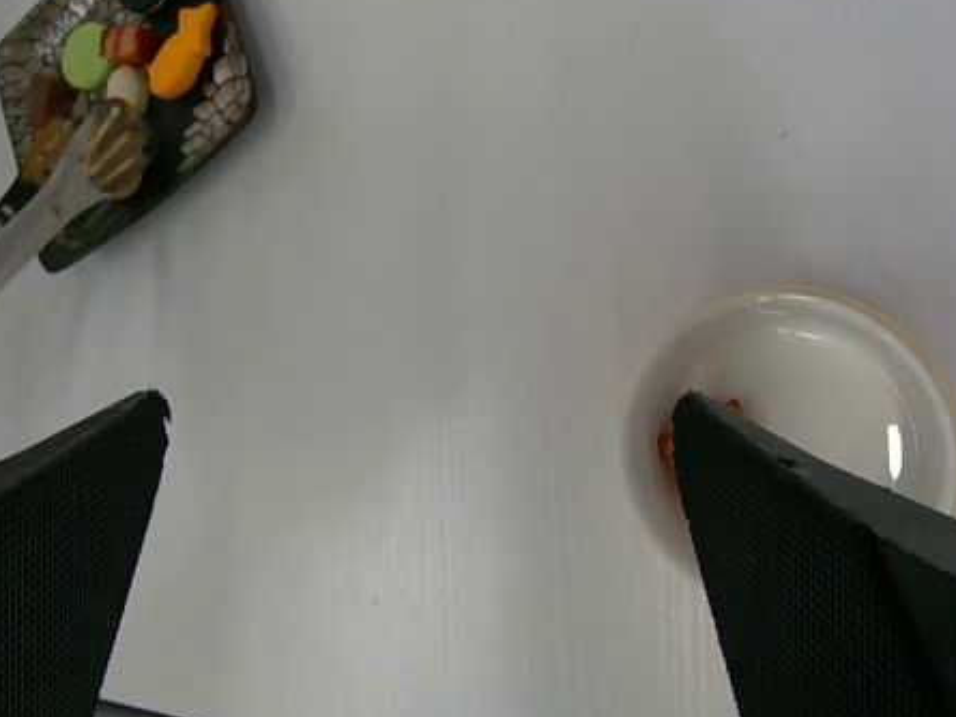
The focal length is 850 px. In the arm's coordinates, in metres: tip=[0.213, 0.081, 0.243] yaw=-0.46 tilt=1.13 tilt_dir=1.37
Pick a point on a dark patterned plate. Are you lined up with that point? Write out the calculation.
Dark patterned plate: pixel (192, 127)
Going straight down, the gripper lands at: (688, 427)
Gap right in the image ≈ -0.278 m
Gap up in the image ≈ 0.179 m
Image right, in the arm's axes = (cos(yaw), sin(yaw)) = (cos(-0.46), sin(-0.46)) = (0.896, -0.444)
Image up, in the arm's axes = (-sin(yaw), cos(yaw)) = (0.444, 0.896)
Move = gap right * image right + gap up * image up = -0.278 * (0.896, -0.444) + 0.179 * (0.444, 0.896) = (-0.170, 0.284) m
Goal = tip + move = (0.213, 0.081) + (-0.170, 0.284) = (0.043, 0.365) m
Distance to move = sqrt((-0.170)^2 + 0.284^2) = 0.331 m
Lined up (within 0.02 m)? 0.331 >= 0.02, so no
